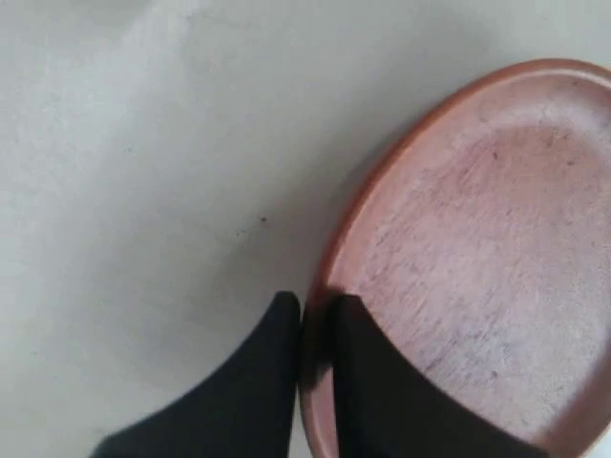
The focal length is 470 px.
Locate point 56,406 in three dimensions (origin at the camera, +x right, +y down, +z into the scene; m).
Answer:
(-0.074, 0.059, 0.142)

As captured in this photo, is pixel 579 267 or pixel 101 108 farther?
pixel 579 267

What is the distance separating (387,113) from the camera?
14.7 cm

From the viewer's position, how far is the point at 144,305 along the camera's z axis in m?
0.14

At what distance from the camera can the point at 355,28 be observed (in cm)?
13.9

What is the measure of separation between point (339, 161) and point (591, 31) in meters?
0.10

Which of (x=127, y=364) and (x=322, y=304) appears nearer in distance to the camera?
(x=322, y=304)

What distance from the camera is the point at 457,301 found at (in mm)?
152

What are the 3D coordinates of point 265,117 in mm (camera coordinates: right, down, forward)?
(-11, -27, 138)

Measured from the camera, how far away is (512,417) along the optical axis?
0.557 ft

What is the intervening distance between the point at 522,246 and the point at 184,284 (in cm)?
10.9

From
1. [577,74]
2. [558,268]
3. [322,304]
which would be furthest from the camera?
[558,268]

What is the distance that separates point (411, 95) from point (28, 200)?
115 mm

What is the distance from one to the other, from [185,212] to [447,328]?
3.58 inches

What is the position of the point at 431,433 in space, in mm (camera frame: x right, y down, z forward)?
(16, 28, 60)

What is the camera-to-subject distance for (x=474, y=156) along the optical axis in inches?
5.57

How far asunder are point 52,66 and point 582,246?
0.568 ft

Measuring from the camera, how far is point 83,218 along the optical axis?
13.3 centimetres

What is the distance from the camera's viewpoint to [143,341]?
0.472ft

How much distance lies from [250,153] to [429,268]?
0.07 m

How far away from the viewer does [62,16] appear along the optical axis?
0.12 meters

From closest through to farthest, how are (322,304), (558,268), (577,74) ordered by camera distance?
(322,304) → (577,74) → (558,268)

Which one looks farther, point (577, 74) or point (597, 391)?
point (597, 391)
